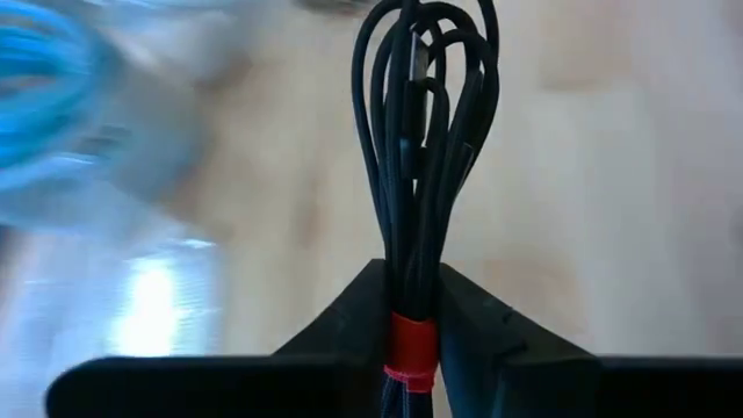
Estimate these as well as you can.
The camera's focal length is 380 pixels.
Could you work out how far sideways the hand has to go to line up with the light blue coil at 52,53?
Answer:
Left 0.270 m
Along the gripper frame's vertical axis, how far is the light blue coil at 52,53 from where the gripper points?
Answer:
Up 0.073 m
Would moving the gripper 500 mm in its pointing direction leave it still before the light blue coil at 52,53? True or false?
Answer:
False
